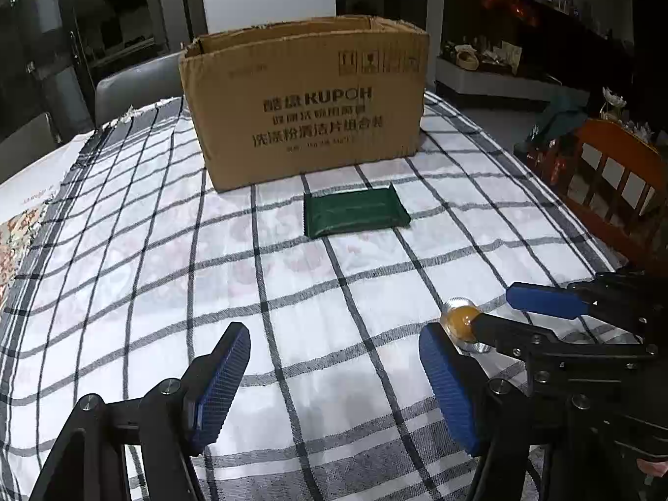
Photographed from the same distance, which would take up more pixels in the image, the green packet at (377, 209) or the brown cardboard box at (282, 100)?
the brown cardboard box
If both sat the same distance from one lamp, which of the green packet at (377, 209) or the brown cardboard box at (282, 100) would cast the smaller shadow?
the green packet
